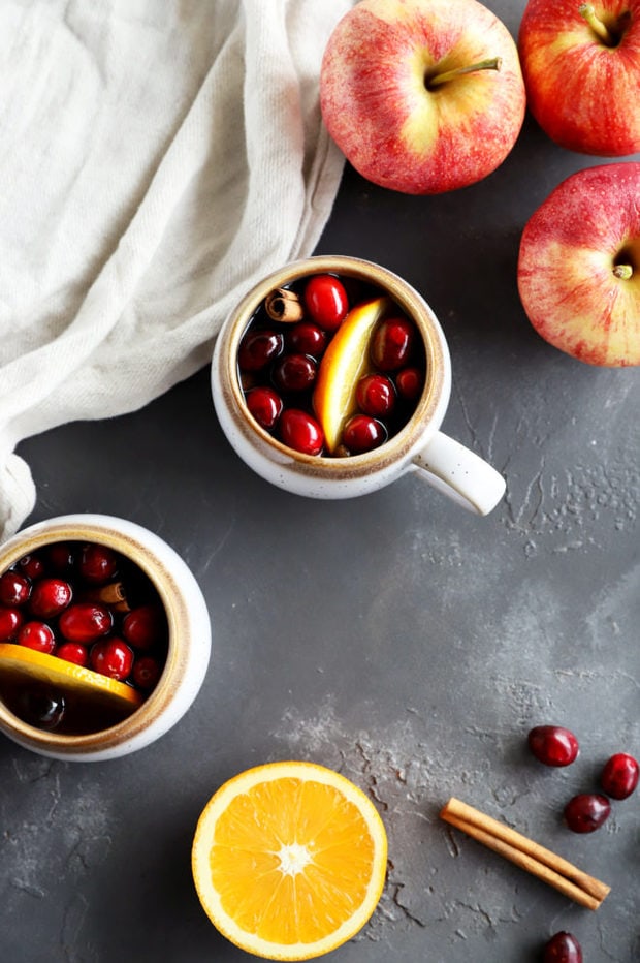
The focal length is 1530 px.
> What's the end-to-end length of the cinnamon stick at (526,855)? Answer in a sentence.
It's 69 mm long.
> Quick one: depth of the cinnamon stick at (526,855)? Tell me briefly.
About 582 mm from the camera.
> Find the depth of the cranberry at (326,301). Tell me briefly.
555 mm or so.
> Measured side to side, is the ceramic mug at (376,462) larger than 49 mm?
yes
> How long is the ceramic mug at (376,462) at its longest point? Answer in a sentence.
It measures roughly 117 mm.
